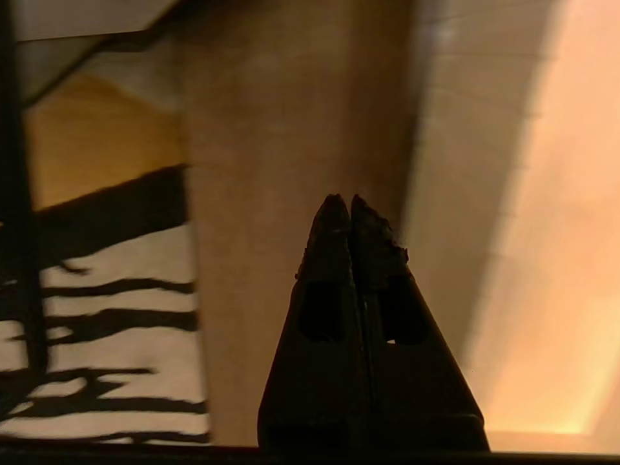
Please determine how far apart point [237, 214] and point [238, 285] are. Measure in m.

0.123

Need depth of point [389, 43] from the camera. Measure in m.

0.541

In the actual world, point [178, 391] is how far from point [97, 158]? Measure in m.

0.427

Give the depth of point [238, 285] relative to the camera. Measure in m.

0.673

